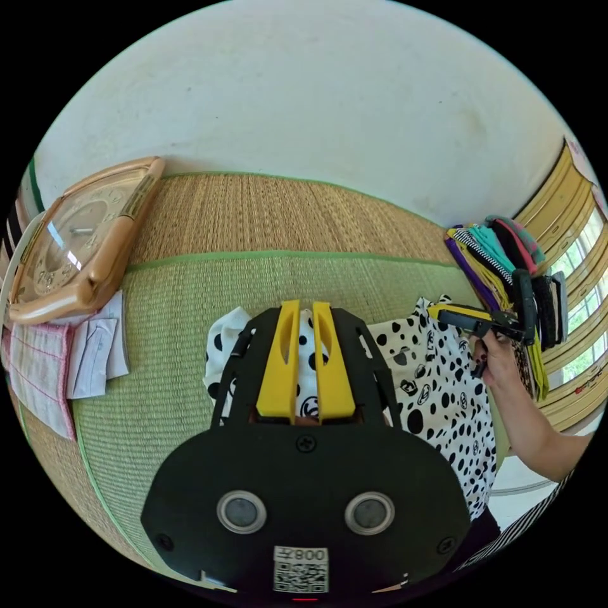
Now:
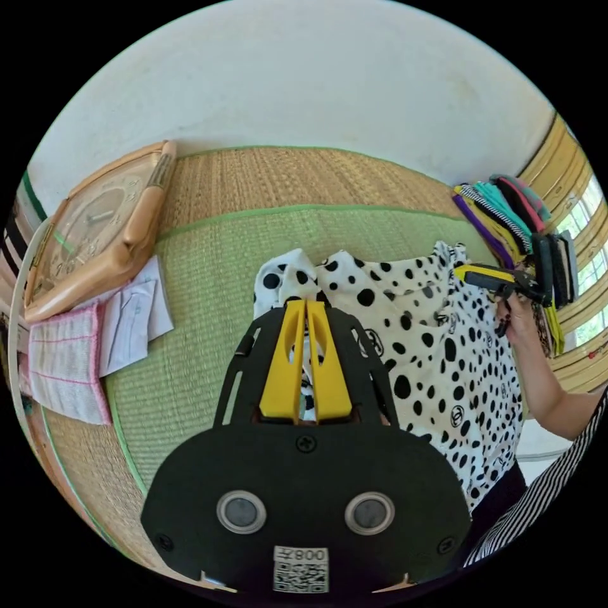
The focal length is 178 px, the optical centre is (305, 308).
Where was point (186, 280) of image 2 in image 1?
[144, 325]
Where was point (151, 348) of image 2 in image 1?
[109, 386]
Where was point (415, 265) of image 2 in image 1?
[391, 330]
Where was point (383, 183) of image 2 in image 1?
[372, 226]
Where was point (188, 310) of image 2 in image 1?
[143, 356]
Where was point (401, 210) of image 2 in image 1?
[386, 259]
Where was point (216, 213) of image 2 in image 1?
[186, 250]
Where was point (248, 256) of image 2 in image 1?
[207, 308]
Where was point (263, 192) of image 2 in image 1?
[238, 231]
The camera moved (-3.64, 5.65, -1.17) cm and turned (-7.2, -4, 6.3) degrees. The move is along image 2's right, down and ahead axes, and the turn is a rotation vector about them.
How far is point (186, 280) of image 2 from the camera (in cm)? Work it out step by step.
Same point in image 1: (144, 325)
Lens distortion: too large to triangulate
Depth ≈ 20.2 cm
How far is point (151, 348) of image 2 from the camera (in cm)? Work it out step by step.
Same point in image 1: (109, 386)
Lens distortion: too large to triangulate
Depth ≈ 16.4 cm
